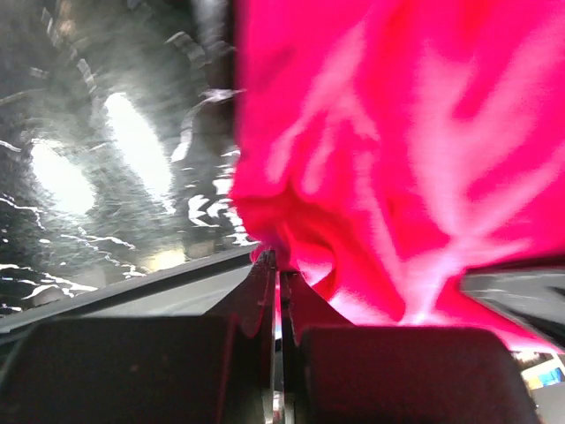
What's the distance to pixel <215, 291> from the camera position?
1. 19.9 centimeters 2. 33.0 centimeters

2

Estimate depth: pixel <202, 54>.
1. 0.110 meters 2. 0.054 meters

1

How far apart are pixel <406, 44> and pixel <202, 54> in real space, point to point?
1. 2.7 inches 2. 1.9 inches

1

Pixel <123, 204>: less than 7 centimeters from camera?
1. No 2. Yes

1

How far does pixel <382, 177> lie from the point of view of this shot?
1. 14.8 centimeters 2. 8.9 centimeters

1

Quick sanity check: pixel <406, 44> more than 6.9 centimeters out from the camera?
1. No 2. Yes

2

